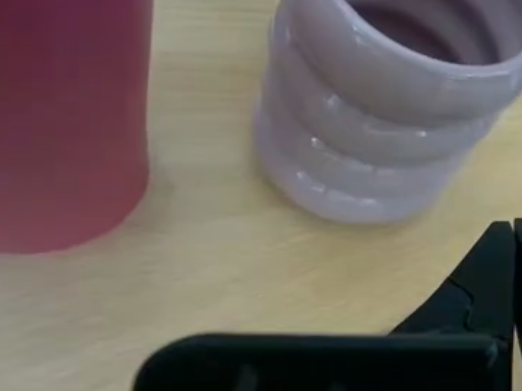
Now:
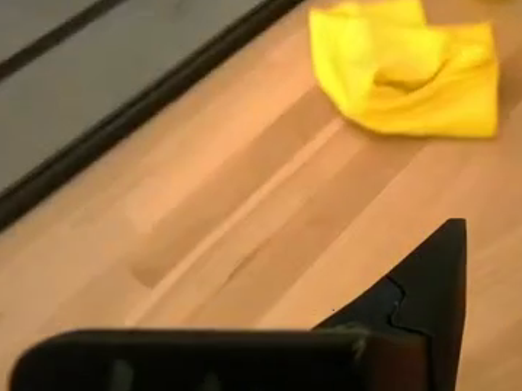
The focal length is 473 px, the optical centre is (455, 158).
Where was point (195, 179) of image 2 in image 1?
out of view
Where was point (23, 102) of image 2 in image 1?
out of view
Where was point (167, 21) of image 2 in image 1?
out of view
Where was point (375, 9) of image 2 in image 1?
out of view
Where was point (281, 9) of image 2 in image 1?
out of view
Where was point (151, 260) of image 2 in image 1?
out of view
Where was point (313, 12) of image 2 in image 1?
out of view
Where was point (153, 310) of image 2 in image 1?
out of view
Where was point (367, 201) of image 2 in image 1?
out of view
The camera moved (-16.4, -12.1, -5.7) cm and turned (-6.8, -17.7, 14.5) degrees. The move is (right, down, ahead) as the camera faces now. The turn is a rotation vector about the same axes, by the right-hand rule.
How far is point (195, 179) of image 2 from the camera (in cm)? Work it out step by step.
Same point in image 1: out of view, so can't triangulate
Depth by eye ≈ 46.3 cm
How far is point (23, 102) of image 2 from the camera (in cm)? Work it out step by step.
Same point in image 1: out of view, so can't triangulate
Depth by eye ≈ 147.9 cm
